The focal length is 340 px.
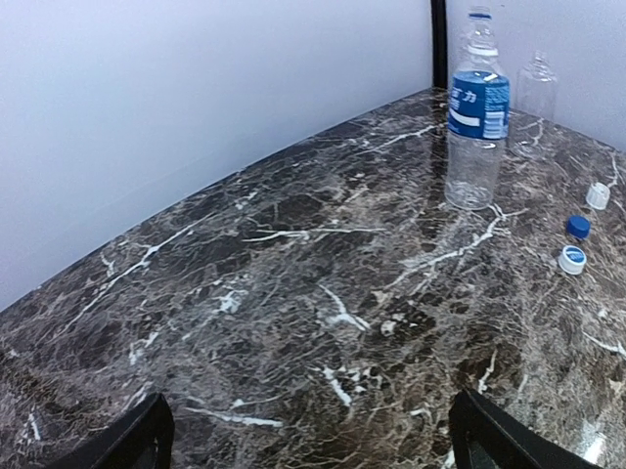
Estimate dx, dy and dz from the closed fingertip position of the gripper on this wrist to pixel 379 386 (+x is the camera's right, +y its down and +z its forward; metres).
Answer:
(0.056, 0.065, 0.149)

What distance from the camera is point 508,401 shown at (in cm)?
20.6

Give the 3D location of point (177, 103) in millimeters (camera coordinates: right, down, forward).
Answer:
(-196, -203, 463)

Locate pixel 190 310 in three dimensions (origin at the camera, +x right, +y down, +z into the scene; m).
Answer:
(-0.120, 0.078, 0.332)

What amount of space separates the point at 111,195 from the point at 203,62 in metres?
0.253

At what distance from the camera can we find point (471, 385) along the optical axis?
0.225 meters

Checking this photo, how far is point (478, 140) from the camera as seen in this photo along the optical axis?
32.0 centimetres

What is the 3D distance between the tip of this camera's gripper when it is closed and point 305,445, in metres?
0.158

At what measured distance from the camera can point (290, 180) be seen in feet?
1.619

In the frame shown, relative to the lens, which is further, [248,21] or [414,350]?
[248,21]

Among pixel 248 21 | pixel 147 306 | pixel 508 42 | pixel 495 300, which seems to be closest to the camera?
pixel 495 300

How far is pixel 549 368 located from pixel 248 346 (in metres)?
0.266

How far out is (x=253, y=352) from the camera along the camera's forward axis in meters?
0.285

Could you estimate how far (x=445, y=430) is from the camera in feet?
0.665

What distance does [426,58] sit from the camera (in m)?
0.748

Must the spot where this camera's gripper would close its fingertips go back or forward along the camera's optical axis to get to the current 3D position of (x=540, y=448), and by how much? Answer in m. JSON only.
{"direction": "back", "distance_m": 0.041}

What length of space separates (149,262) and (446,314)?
1.160ft

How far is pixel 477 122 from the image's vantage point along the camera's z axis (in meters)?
0.308

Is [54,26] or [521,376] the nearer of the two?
[521,376]

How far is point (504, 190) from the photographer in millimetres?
400

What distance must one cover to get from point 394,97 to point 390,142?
0.270 meters

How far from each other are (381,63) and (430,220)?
1.531 feet

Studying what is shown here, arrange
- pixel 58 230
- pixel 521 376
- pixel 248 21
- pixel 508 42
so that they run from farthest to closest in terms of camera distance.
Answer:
1. pixel 508 42
2. pixel 248 21
3. pixel 58 230
4. pixel 521 376

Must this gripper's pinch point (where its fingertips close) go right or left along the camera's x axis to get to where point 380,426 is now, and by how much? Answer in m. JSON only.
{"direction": "right", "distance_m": 0.054}

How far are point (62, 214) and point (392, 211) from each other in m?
0.480

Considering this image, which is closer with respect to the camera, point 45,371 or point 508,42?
point 45,371

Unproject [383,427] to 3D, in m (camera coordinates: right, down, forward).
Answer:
(0.058, 0.141, 0.215)
